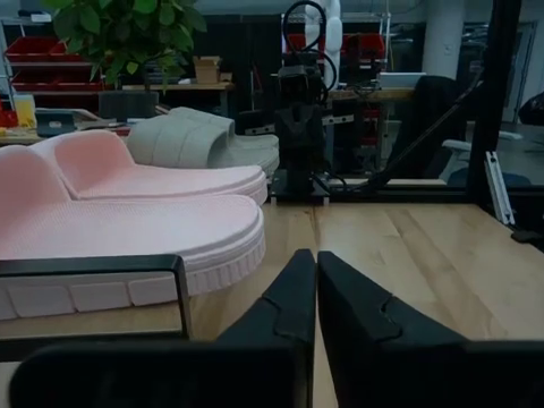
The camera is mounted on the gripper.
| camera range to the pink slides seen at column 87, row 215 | 21.9 centimeters. |
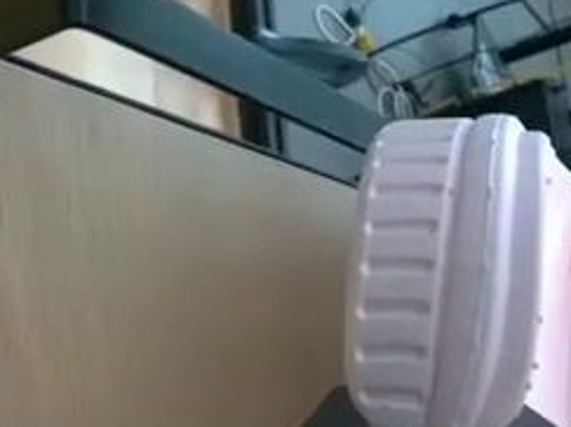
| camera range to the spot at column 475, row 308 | 9.1 centimeters. |
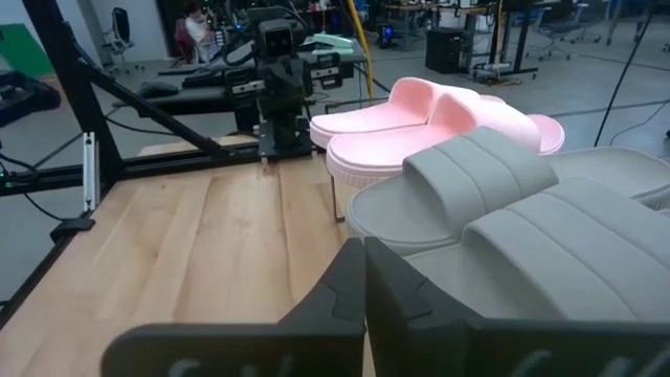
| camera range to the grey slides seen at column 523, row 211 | 17.9 centimeters. |
